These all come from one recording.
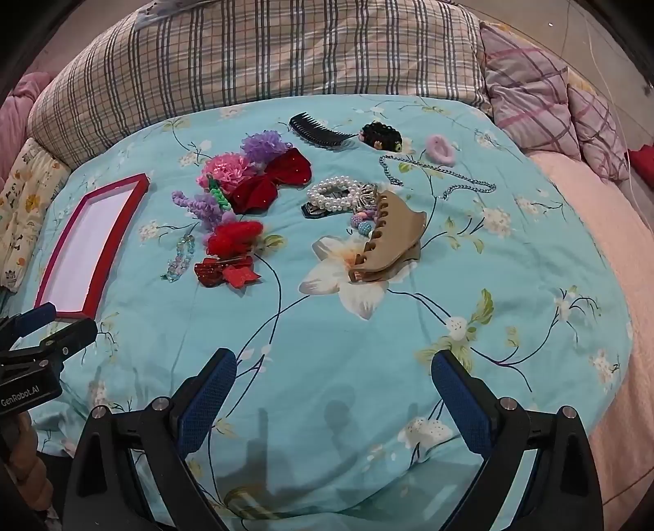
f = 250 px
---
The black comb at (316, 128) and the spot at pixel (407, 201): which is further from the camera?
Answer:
the black comb at (316, 128)
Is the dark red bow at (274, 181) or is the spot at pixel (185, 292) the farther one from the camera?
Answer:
the dark red bow at (274, 181)
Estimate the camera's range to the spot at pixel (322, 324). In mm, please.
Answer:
roughly 194 millimeters
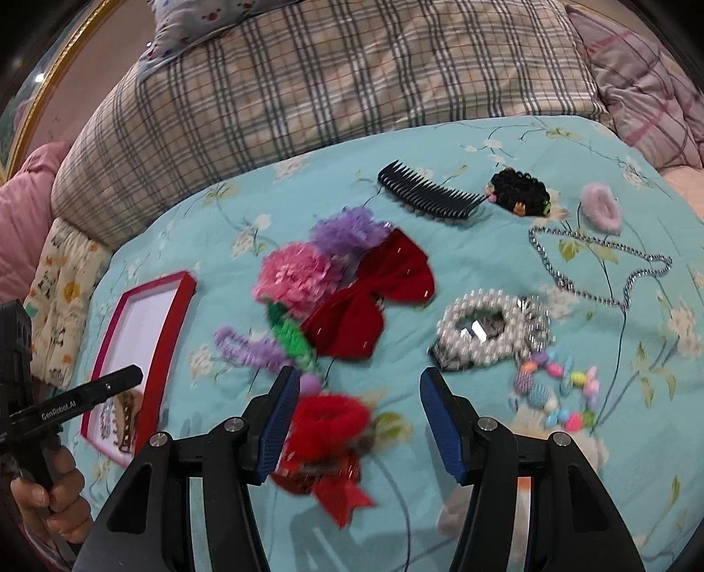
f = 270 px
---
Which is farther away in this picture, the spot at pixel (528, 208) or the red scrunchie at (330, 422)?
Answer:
the spot at pixel (528, 208)
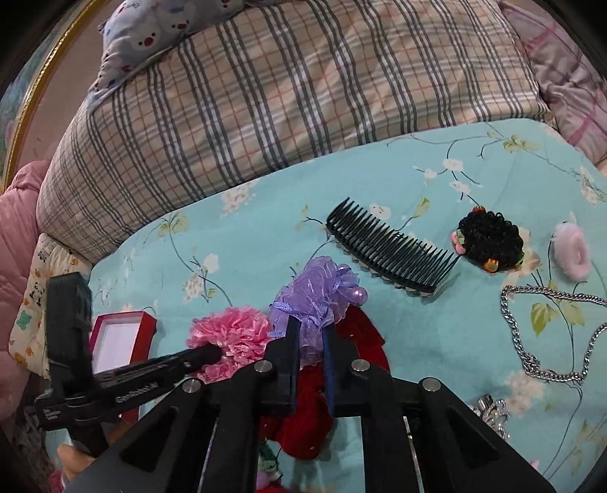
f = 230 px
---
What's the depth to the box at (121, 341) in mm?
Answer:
roughly 301 millimeters
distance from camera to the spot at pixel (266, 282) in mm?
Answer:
roughly 256 millimeters
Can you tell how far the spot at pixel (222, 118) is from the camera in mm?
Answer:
roughly 312 millimeters
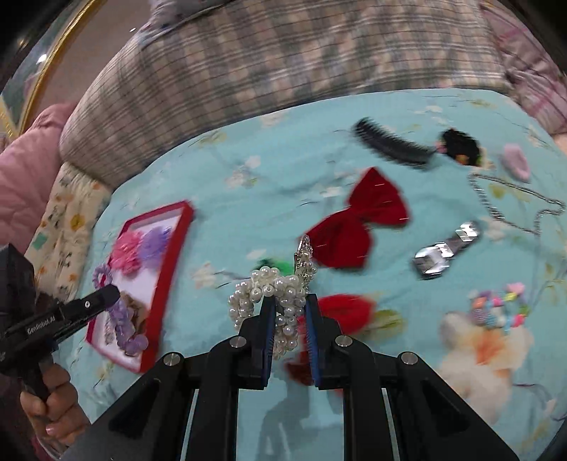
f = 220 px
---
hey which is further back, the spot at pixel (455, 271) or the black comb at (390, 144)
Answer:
the black comb at (390, 144)
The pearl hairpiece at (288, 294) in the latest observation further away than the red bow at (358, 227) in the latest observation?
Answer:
no
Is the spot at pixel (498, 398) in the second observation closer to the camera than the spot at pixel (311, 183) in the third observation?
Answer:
yes
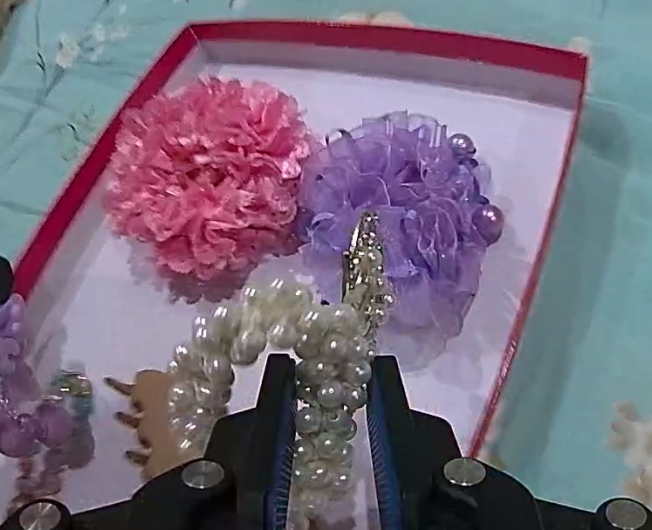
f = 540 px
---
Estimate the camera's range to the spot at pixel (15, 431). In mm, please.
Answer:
roughly 172 millimeters
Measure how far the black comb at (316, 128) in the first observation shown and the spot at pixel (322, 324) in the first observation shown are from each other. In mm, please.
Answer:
roughly 346 millimeters
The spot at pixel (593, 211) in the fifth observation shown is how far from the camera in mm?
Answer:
roughly 186 millimeters
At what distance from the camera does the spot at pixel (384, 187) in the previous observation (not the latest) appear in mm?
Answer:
roughly 224 millimeters
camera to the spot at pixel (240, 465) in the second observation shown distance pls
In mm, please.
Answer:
roughly 61 millimeters
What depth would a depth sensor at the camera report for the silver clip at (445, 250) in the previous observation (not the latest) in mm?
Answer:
roughly 163 millimeters
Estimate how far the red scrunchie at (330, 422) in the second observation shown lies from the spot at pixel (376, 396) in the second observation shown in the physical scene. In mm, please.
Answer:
roughly 45 millimeters
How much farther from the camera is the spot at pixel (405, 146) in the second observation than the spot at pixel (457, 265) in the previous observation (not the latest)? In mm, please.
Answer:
188 millimeters
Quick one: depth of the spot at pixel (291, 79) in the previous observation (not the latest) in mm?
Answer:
roughly 362 millimeters
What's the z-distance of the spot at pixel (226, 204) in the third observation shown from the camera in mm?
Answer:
roughly 351 millimeters
